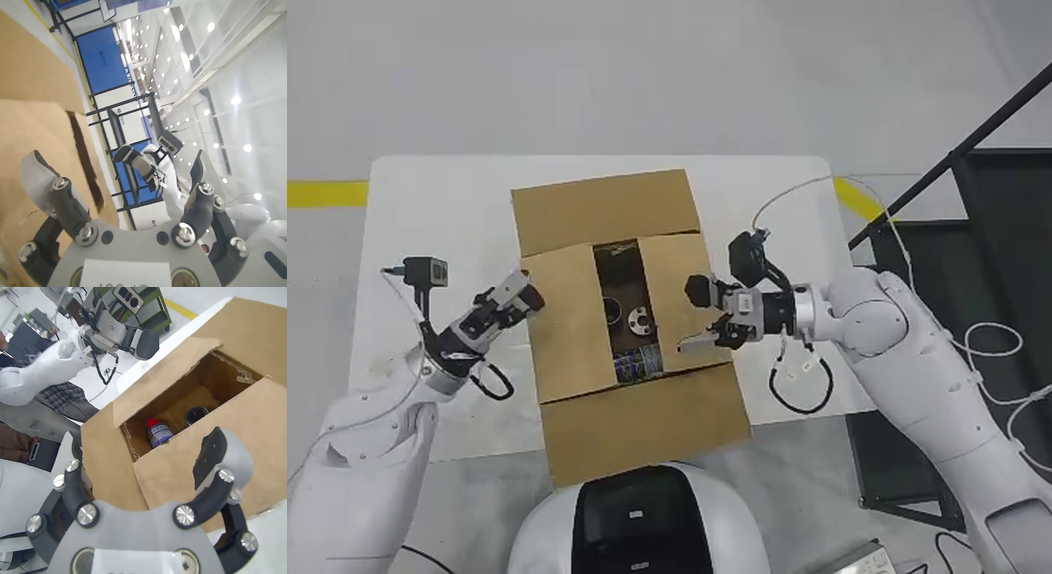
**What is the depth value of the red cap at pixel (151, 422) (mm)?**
377mm

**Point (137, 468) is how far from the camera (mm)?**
223mm

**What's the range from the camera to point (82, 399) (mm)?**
872mm

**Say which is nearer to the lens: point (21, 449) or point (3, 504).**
point (3, 504)

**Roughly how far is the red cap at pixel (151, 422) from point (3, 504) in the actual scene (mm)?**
404mm

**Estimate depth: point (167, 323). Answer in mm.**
1350mm

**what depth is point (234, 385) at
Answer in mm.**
240mm

